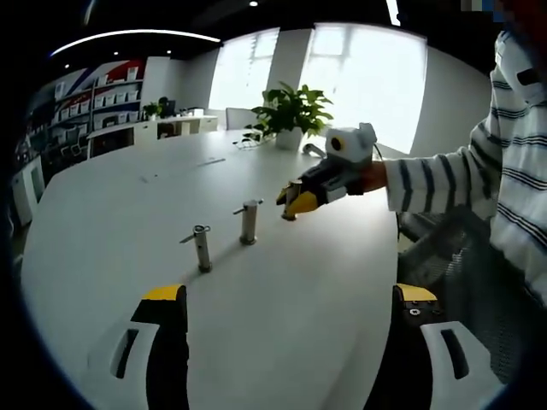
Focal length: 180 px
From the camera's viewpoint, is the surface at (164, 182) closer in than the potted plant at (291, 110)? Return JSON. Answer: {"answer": true}
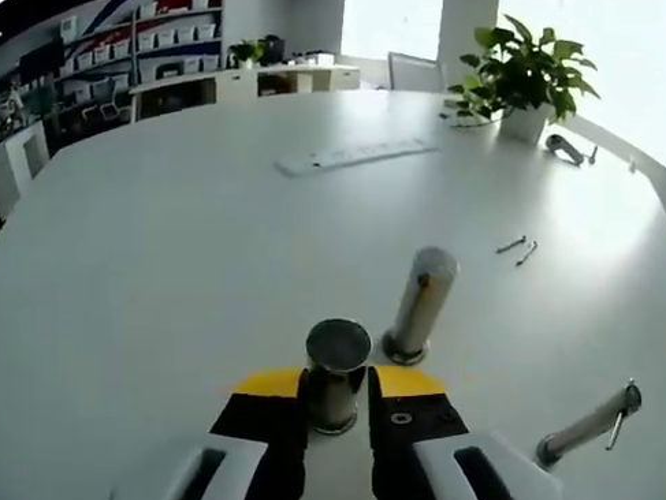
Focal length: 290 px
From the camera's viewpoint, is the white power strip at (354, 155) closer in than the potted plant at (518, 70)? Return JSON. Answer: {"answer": true}
